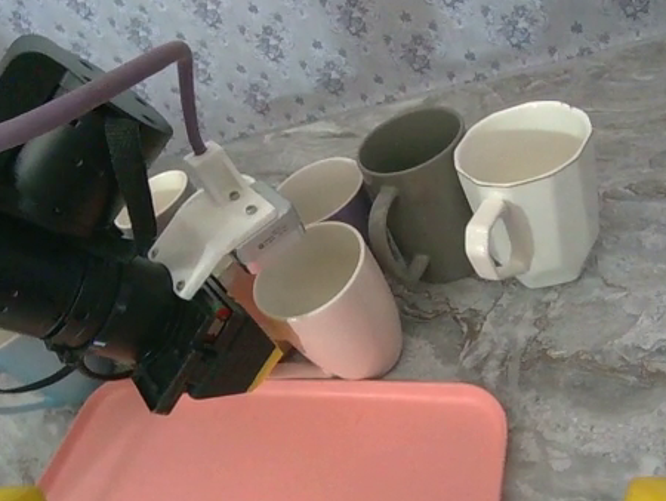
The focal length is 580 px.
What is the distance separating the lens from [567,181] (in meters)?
0.343

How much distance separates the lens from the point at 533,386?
366 millimetres

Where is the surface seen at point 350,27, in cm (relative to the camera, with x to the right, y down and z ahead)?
(2.0, -26.2, 70.1)

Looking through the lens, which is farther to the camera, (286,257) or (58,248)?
(286,257)

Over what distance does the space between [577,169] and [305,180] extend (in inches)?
9.24

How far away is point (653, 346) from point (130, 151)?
0.319 metres

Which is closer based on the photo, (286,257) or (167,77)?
(286,257)

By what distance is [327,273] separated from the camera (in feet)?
1.344

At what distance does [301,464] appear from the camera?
38.9 cm

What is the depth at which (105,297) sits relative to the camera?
27.5 centimetres

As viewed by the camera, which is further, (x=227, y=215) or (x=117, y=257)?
(x=227, y=215)

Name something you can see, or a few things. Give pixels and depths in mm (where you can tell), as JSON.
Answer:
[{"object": "grey mug", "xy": [413, 186], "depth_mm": 397}, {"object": "pale pink mug", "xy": [332, 301]}, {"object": "white mug", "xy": [529, 186], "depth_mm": 341}]

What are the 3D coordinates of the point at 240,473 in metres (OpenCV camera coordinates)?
(-0.067, 0.160, 0.405)

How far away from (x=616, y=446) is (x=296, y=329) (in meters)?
0.197

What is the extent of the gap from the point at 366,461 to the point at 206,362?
138 millimetres

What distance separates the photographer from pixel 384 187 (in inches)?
15.89

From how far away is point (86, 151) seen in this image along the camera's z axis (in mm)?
233

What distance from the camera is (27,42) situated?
0.749ft
